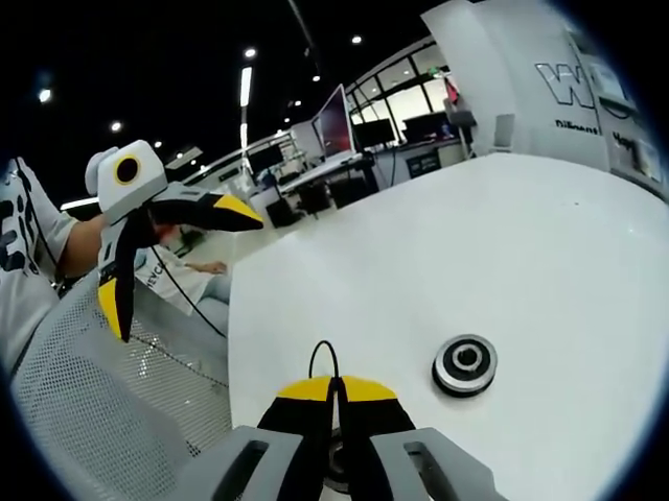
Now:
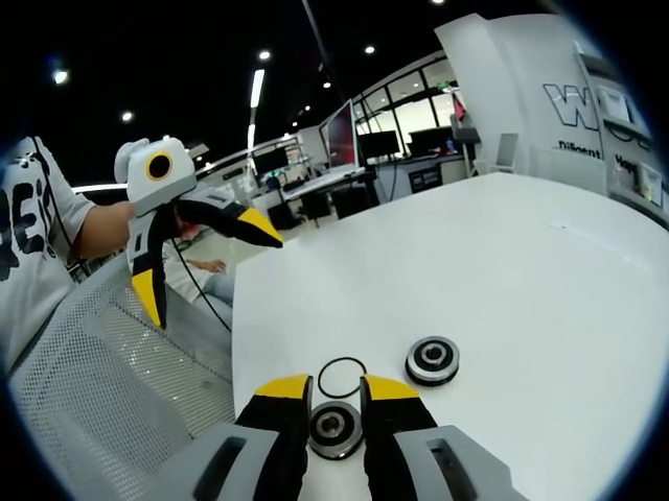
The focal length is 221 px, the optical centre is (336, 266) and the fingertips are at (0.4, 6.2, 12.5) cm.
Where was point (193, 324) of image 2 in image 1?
[183, 332]
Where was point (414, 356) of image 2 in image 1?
[443, 361]
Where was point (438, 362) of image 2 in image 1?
[473, 368]
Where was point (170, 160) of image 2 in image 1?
[138, 162]
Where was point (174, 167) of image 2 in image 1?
[142, 169]
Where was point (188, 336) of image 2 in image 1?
[179, 347]
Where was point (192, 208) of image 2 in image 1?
[167, 208]
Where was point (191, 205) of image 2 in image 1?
[165, 205]
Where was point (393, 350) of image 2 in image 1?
[415, 353]
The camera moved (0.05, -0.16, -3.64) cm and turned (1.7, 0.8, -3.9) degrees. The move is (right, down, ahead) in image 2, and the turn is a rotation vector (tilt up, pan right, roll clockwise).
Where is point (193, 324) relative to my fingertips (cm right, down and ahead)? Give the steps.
In image 1: (183, 332)
Lens distortion: too large to triangulate
Estimated depth ~ 24.0 cm
Right of the camera ~ -18.6 cm
Down from the camera ~ 7.5 cm
From the fingertips = (right, down, depth) - fingertips = (-18.6, 7.5, 24.0) - (0.4, 6.2, 12.5) = (-19.0, 1.3, 11.5) cm
Between the fingers? no
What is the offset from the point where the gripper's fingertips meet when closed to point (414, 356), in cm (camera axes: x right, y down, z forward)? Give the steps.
In image 1: (443, 361)
Lens distortion: too large to triangulate
Estimated depth ~ 15.1 cm
Right of the camera ~ 6.0 cm
Down from the camera ~ 6.8 cm
From the fingertips = (right, down, depth) - fingertips = (6.0, 6.8, 15.1) - (0.4, 6.2, 12.5) = (5.6, 0.6, 2.6) cm
Between the fingers? no
